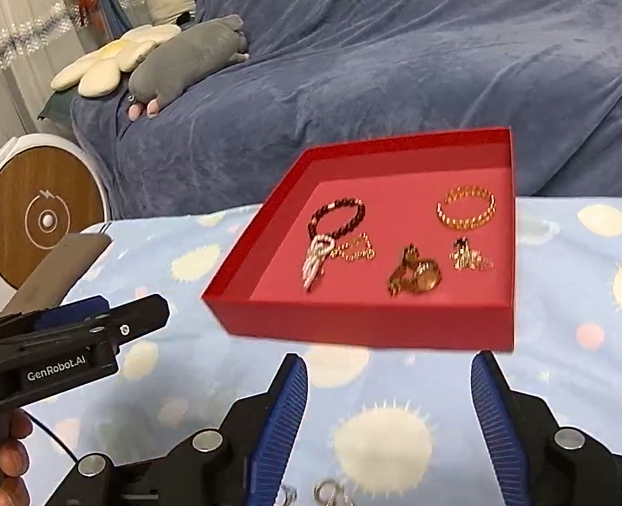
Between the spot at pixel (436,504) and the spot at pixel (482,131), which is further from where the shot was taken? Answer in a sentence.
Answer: I'd go with the spot at pixel (482,131).
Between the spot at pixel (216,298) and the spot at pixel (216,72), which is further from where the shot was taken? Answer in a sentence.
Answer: I'd go with the spot at pixel (216,72).
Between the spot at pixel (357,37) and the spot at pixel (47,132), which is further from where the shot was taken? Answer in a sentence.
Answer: I'd go with the spot at pixel (47,132).
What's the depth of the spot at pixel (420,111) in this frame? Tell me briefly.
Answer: Estimated at 749mm.
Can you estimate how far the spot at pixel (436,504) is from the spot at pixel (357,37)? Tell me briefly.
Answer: approx 1126mm
